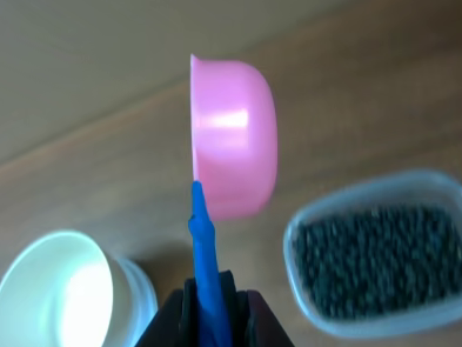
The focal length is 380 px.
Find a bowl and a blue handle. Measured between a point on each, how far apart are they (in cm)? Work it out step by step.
Bowl: at (423, 186), depth ≈ 32.9 cm
Blue handle: at (214, 329), depth ≈ 8.1 cm
Offset in the image plane ≈ 18.1 cm
Depth offset = 32.9 - 8.1 = 24.8 cm
Total distance = √(offset in the image plane² + depth offset²) = √(18.1² + 24.8²) = 30.7 cm
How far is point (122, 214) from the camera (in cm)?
53.4
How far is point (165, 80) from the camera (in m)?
0.598
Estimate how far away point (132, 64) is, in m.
0.560
